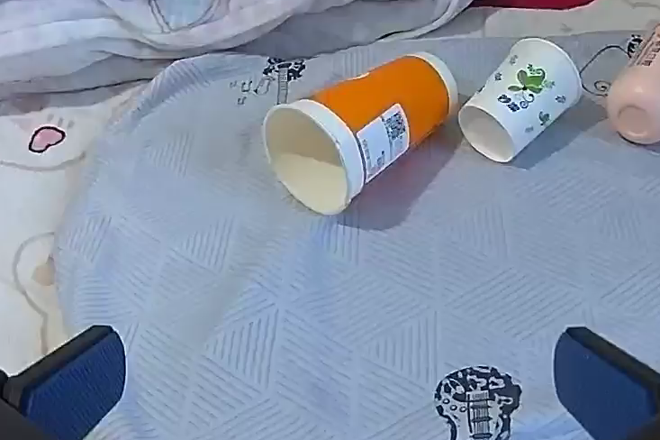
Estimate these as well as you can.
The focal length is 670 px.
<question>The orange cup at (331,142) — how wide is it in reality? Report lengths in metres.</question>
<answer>About 0.067 metres.</answer>
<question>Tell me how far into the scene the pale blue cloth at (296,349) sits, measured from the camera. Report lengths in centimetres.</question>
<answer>Somewhere near 40.5 centimetres.</answer>
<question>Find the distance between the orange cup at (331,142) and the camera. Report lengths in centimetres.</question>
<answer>42.2 centimetres from the camera.</answer>
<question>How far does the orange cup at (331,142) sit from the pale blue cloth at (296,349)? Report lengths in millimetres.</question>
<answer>Looks like 131 millimetres.</answer>
